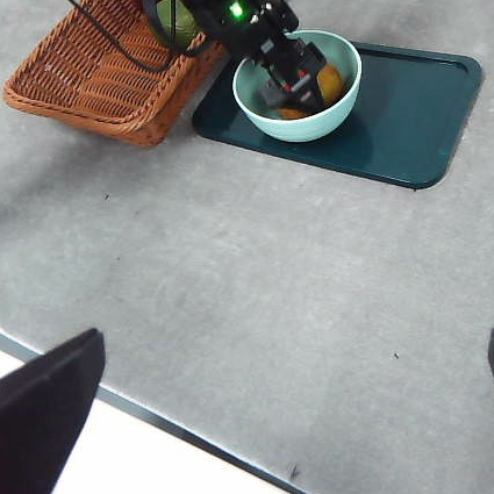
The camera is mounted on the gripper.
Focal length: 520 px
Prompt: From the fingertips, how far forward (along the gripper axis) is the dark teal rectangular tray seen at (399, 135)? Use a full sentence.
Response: Along the tool axis, the dark teal rectangular tray seen at (399, 135) sits beyond the tool tip by 38.2 cm.

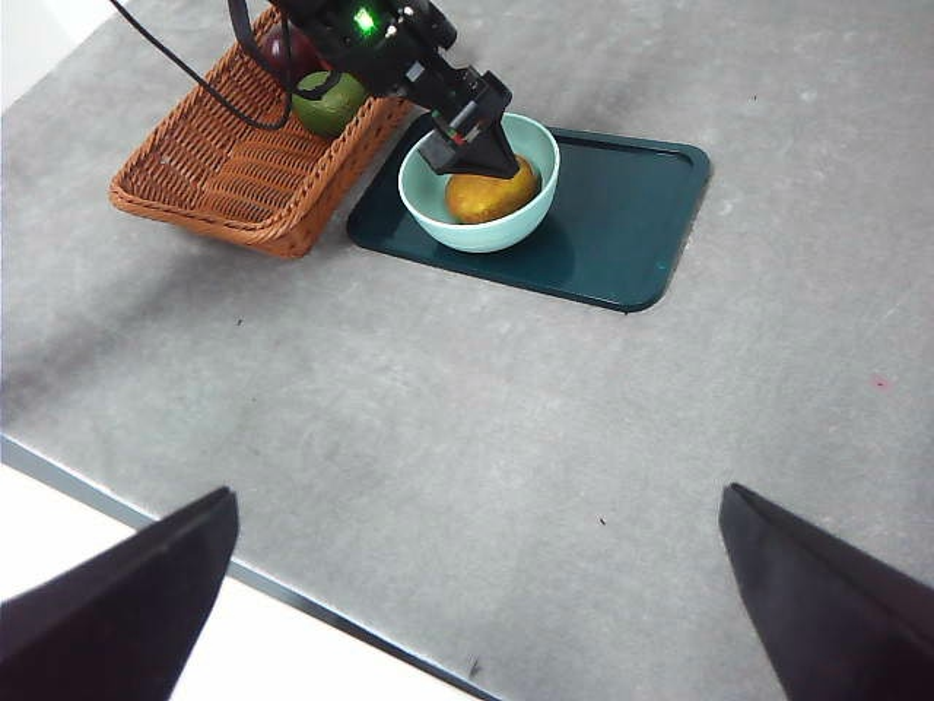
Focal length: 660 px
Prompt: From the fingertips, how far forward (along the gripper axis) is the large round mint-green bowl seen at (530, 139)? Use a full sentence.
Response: Along the tool axis, the large round mint-green bowl seen at (530, 139) sits beyond the tool tip by 41.7 cm.

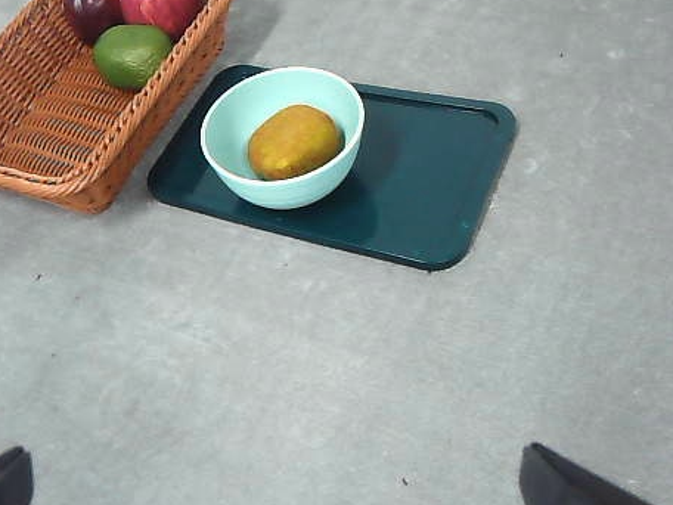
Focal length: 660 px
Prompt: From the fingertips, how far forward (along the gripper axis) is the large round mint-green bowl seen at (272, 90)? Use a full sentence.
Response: Along the tool axis, the large round mint-green bowl seen at (272, 90) sits beyond the tool tip by 43.9 cm.

